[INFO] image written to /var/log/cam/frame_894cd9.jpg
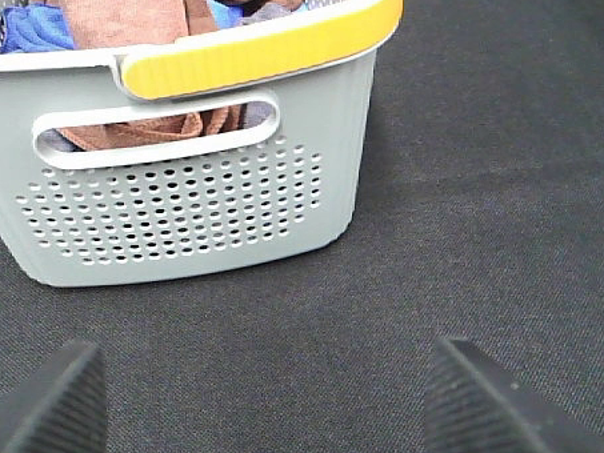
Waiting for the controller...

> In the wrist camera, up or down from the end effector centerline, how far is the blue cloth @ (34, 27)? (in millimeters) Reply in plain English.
Approximately 28 millimeters up.
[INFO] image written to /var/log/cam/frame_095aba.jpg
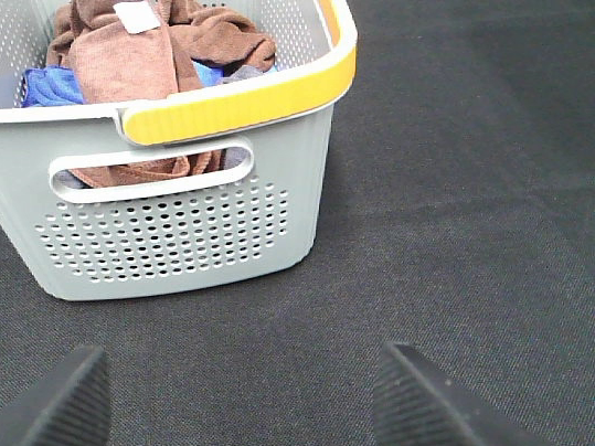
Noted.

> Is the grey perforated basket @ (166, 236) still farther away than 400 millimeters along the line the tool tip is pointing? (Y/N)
N
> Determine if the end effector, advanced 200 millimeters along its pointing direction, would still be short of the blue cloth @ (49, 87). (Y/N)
Y
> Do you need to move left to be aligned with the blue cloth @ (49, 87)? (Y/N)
Y
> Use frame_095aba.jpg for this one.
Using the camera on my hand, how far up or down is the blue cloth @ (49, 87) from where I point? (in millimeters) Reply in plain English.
Roughly 26 millimeters up.
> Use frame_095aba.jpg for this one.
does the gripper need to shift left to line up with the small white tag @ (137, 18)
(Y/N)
Y
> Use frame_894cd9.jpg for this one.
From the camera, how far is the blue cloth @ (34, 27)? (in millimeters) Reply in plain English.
491 millimeters from the camera.
